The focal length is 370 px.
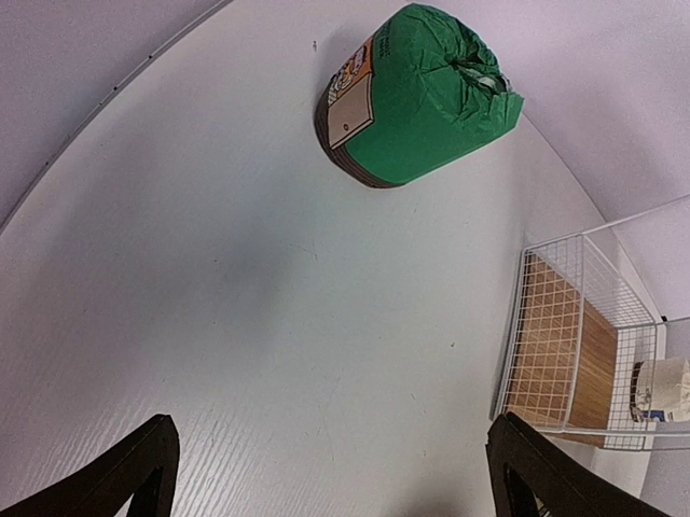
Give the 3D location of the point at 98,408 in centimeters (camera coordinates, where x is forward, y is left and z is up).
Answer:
(17.7, 14.3, -9.5)

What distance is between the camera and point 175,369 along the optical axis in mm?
206

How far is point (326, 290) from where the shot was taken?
10.42 inches

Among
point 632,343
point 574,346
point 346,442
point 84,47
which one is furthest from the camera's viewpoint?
point 632,343

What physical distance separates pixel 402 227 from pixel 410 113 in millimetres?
118

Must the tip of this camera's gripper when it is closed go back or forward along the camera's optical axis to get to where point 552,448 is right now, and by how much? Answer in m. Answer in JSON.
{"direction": "back", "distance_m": 0.025}

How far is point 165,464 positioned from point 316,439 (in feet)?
0.57

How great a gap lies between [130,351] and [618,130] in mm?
653

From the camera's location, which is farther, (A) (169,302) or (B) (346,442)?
(B) (346,442)

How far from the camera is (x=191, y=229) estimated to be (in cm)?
23.0

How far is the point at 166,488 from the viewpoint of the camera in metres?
0.08

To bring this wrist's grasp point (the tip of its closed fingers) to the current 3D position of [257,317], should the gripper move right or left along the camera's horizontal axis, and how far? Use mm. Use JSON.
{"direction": "left", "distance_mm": 51}

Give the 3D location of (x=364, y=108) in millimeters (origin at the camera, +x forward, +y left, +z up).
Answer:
(234, -20, 97)

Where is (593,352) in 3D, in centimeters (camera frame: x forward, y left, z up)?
(41.2, -36.1, -14.0)

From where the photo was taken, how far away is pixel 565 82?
1.362 feet

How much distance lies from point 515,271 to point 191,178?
0.34 m

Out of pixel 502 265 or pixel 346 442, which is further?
pixel 502 265

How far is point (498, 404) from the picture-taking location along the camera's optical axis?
31.8 centimetres

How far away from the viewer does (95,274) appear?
0.20 m

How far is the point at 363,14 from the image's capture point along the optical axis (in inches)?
14.18

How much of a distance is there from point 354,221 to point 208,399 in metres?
0.17

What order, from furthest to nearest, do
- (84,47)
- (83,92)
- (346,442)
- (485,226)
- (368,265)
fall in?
(485,226) > (368,265) > (346,442) > (83,92) > (84,47)

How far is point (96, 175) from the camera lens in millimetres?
206

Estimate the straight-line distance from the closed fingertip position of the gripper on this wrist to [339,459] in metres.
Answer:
0.18

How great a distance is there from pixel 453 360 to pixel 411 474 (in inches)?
4.21

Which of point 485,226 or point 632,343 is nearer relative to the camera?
point 485,226

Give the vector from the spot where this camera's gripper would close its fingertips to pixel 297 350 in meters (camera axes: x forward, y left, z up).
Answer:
(0.152, 0.026, -0.015)
